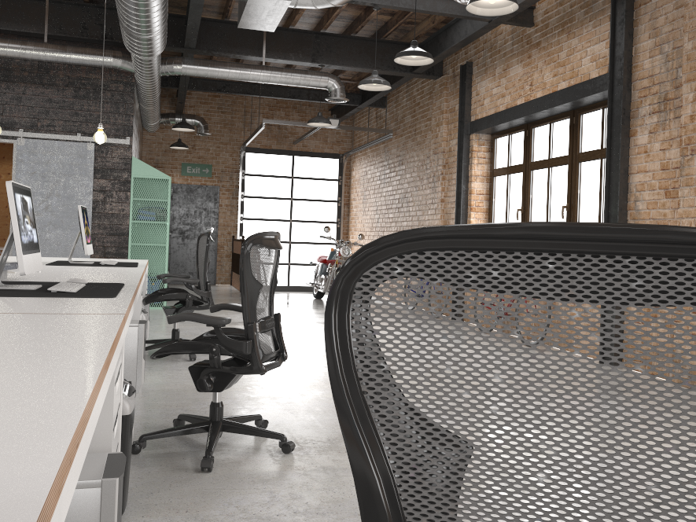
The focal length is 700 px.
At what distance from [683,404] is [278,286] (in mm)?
14670

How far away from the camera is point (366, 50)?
10.1m

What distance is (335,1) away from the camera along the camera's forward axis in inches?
222

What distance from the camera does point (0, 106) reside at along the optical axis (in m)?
9.11

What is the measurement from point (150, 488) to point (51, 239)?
7.20 m

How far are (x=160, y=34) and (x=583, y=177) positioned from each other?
465cm

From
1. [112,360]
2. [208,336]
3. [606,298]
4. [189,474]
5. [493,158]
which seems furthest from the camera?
[493,158]

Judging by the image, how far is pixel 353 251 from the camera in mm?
15045

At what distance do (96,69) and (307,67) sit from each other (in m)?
4.44

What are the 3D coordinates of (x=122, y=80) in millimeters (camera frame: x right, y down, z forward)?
(-3076, -2462, 9480)

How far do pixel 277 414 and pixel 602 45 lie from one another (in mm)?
4785

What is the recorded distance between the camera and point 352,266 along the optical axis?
0.81m

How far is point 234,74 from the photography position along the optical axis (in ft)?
30.4

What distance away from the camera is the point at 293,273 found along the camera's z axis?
15327 millimetres

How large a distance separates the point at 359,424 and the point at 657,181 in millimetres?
5727

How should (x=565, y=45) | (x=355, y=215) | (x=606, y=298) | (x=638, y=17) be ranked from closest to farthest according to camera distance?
1. (x=606, y=298)
2. (x=638, y=17)
3. (x=565, y=45)
4. (x=355, y=215)

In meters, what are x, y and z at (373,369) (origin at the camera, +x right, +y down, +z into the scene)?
(0.03, 0.12, 0.81)

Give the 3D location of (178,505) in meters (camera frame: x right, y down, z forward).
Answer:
(-0.66, 0.95, 2.77)

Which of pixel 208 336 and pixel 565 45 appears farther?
pixel 565 45

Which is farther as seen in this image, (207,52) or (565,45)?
(207,52)

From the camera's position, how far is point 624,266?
74 centimetres

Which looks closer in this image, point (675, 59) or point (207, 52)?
point (675, 59)

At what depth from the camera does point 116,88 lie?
373 inches
